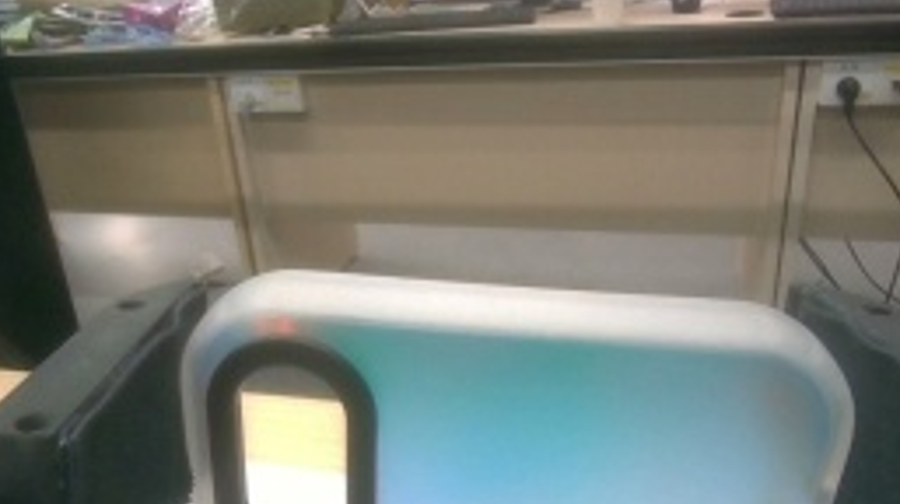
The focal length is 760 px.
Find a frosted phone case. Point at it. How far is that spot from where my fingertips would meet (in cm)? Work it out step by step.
Where the fingertips would meet: at (484, 315), depth ≈ 11.2 cm
Frosted phone case: at (597, 435), depth ≈ 8.2 cm
Ahead = object depth − fingertip depth = 8.2 − 11.2 = -3.0 cm
Right of the fingertips ≈ 1.0 cm
Down from the fingertips ≈ 1.1 cm
Total distance = √(ahead² + right² + down²) = √((-3.0)² + 1.0² + 1.1²) = 3.3 cm
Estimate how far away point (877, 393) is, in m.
0.086
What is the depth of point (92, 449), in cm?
7.3
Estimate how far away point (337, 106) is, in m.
1.652
